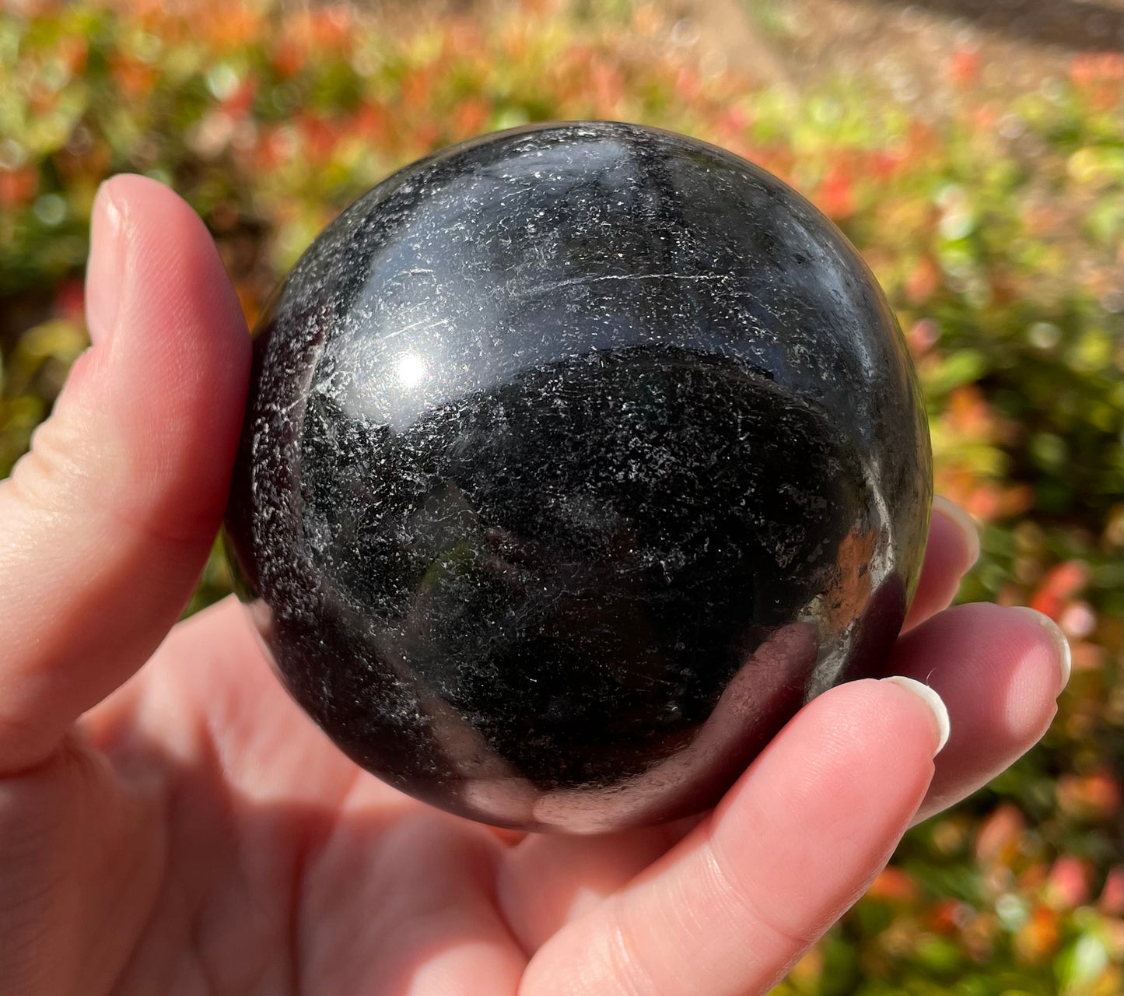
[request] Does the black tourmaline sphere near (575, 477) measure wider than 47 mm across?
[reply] Yes.
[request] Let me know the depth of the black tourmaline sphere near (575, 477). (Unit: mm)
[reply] 139 mm.
